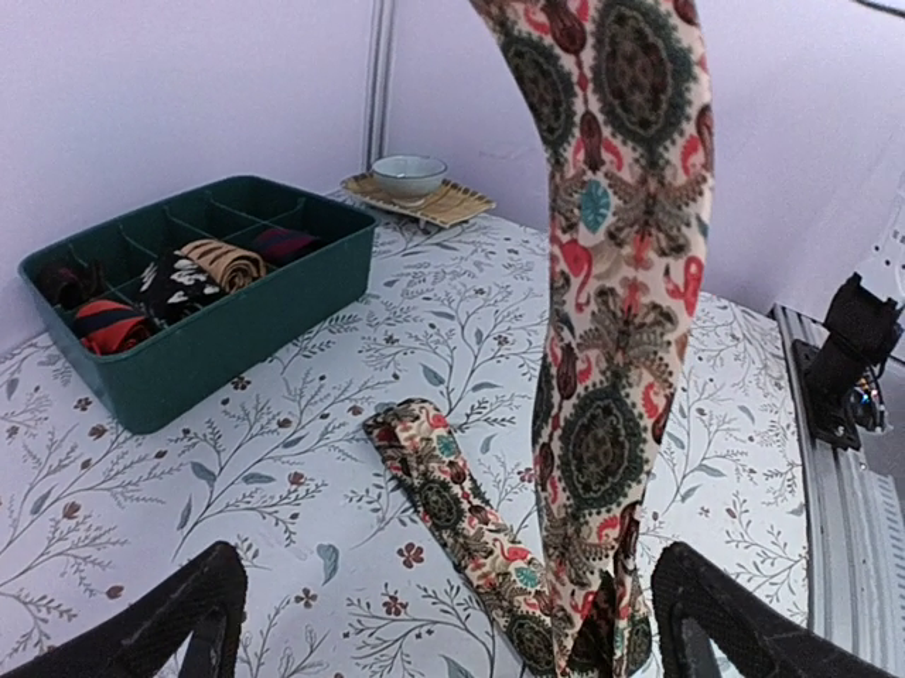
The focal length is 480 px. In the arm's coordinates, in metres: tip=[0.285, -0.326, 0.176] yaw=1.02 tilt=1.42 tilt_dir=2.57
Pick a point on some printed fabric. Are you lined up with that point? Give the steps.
Printed fabric: at (611, 71)
Spot straight below the gripper: below the image
Offset right in the image ≈ 0.030 m
Offset up in the image ≈ 0.077 m
Image right, in the arm's axes = (cos(yaw), sin(yaw)) = (cos(1.02), sin(1.02)) = (0.523, 0.852)
Image up, in the arm's axes = (-sin(yaw), cos(yaw)) = (-0.852, 0.523)
Move = offset right × image right + offset up × image up = 0.030 × (0.523, 0.852) + 0.077 × (-0.852, 0.523) = (-0.050, 0.066) m
New position = tip + move = (0.285, -0.326) + (-0.050, 0.066) = (0.235, -0.260) m
Distance to move = √((-0.050)² + 0.066²) = 0.083 m
Lined up (within 0.02 m)? 0.083 ≥ 0.02, so no
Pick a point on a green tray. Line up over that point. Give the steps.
Green tray: at (152, 382)
Spot straight below the gripper: below the image
Offset right in the image ≈ -0.189 m
Offset up in the image ≈ 0.167 m
Image right, in the arm's axes = (cos(yaw), sin(yaw)) = (cos(1.02), sin(1.02)) = (0.523, 0.852)
Image up, in the arm's axes = (-sin(yaw), cos(yaw)) = (-0.852, 0.523)
Move = offset right × image right + offset up × image up = -0.189 × (0.523, 0.852) + 0.167 × (-0.852, 0.523) = (-0.241, -0.074) m
New position = tip + move = (0.285, -0.326) + (-0.241, -0.074) = (0.044, -0.400) m
Distance to move = √((-0.241)² + (-0.074)²) = 0.252 m
Already lined up (within 0.02 m)? 0.252 ≥ 0.02, so no
